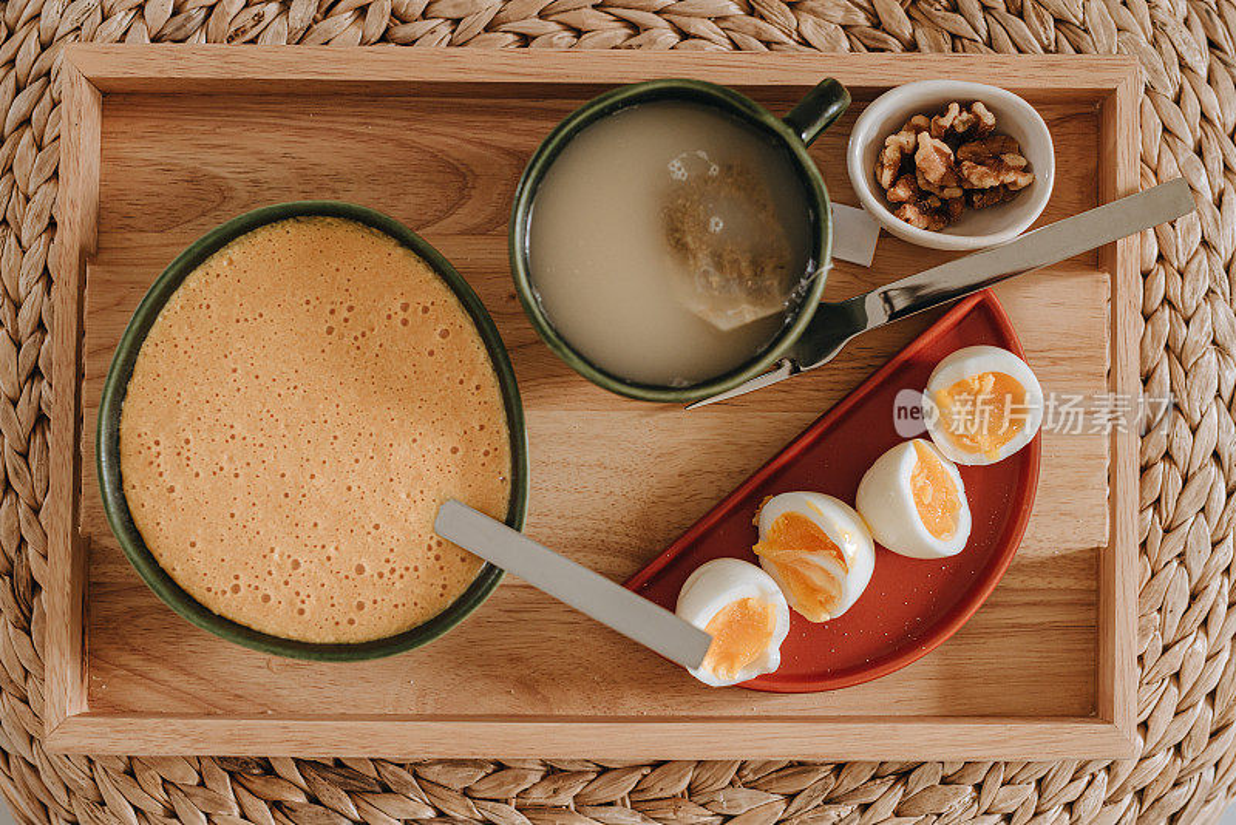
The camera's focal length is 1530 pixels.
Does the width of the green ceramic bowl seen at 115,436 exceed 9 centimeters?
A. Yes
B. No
A

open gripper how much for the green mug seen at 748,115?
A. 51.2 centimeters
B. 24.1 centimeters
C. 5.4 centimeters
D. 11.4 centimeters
D

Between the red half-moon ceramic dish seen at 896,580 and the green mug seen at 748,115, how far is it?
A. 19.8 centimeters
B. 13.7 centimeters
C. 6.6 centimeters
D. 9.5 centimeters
A

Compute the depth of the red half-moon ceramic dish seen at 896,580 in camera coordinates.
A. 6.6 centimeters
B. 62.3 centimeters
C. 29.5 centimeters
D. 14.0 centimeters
B

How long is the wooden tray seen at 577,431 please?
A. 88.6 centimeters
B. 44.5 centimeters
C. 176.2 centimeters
B

